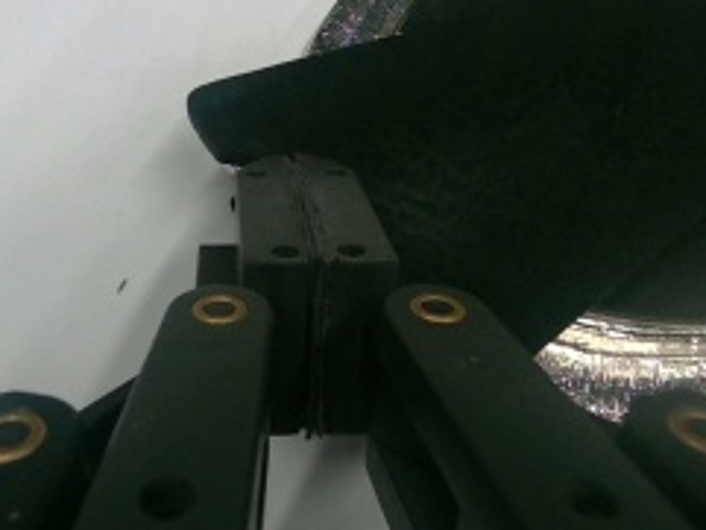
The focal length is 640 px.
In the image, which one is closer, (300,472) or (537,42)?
(300,472)

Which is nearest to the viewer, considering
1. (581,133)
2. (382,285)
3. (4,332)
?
(382,285)

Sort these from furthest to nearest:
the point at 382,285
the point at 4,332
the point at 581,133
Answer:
the point at 581,133, the point at 4,332, the point at 382,285

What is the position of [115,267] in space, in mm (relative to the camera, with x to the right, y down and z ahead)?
(-43, 1, 111)

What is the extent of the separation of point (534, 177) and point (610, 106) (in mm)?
23

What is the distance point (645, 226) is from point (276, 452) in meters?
0.072

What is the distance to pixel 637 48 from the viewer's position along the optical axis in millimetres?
135

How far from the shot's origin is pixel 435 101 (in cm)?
12.1

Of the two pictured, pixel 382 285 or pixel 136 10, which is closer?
pixel 382 285

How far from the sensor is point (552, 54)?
5.18 inches

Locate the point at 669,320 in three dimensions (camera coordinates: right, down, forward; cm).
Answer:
(4.9, 0.9, 11.0)

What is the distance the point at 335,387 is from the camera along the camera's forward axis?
8.2cm

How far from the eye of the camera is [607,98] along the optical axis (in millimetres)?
128

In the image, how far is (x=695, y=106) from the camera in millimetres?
129

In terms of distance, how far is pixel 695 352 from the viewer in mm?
108

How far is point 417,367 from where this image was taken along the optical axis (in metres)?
0.066

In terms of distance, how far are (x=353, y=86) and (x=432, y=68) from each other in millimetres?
18

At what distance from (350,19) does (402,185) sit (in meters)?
0.046

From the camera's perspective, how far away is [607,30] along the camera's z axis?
136 mm

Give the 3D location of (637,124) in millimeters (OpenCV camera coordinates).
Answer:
(51, -26, 125)

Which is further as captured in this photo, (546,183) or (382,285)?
(546,183)

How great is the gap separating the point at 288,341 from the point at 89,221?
56 mm

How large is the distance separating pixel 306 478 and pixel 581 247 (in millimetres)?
59
